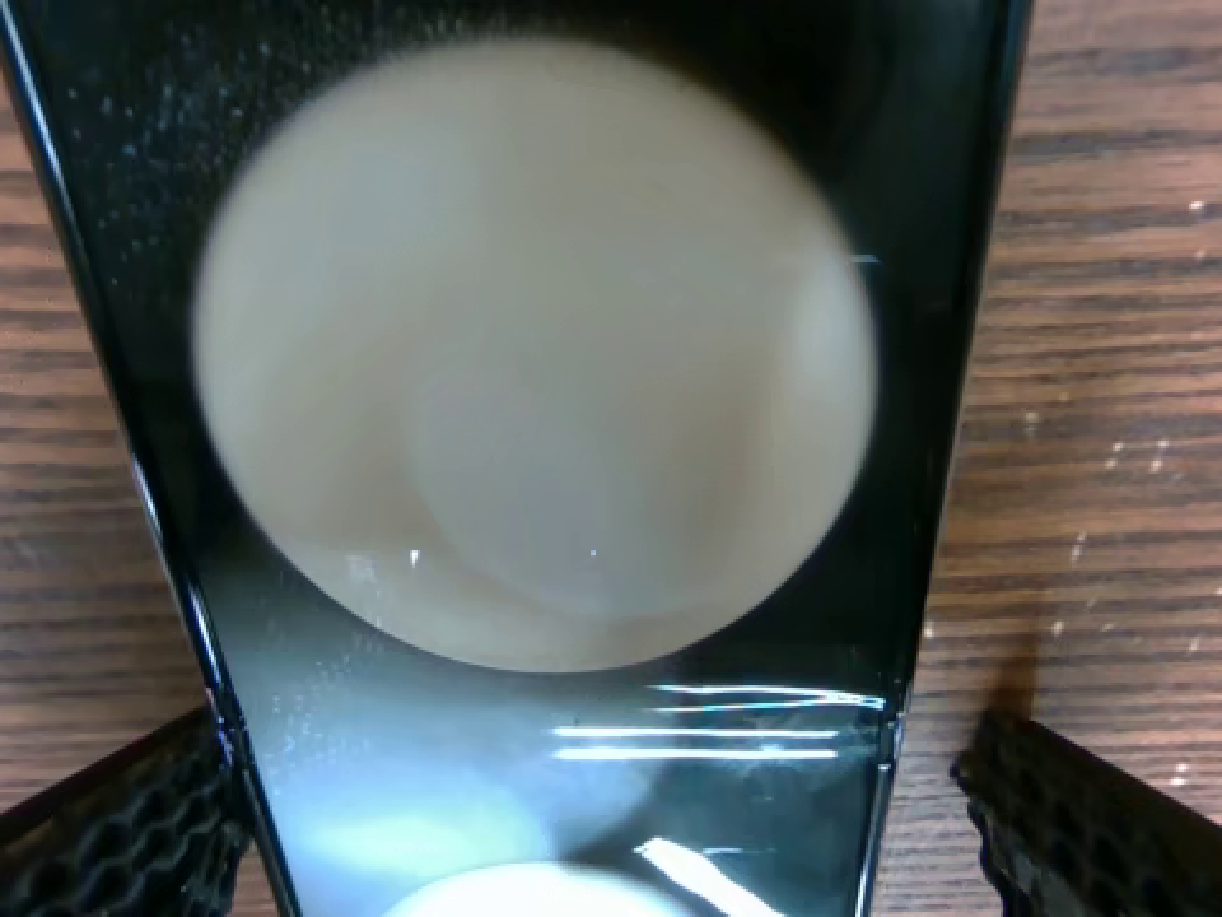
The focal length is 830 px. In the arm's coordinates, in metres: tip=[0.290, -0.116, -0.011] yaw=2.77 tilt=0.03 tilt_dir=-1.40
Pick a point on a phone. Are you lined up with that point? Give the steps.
Phone: at (675, 775)
Going straight down, the gripper lands at: (615, 753)
Offset right in the picture ≈ 0.008 m
Offset up in the picture ≈ 0.000 m
Picture right, in the arm's axes = (cos(yaw), sin(yaw)) = (cos(2.77), sin(2.77)) = (-0.932, 0.363)
Picture up, in the arm's axes = (-sin(yaw), cos(yaw)) = (-0.363, -0.932)
Move = offset right × picture right + offset up × picture up = 0.008 × (-0.932, 0.363) + 0.000 × (-0.363, -0.932) = (-0.007, 0.003) m
Goal = tip + move = (0.290, -0.116) + (-0.007, 0.003) = (0.283, -0.113) m
Length of the move = √((-0.007)² + 0.003²) = 0.008 m
Lined up (within 0.02 m)? 0.008 < 0.02, so yes
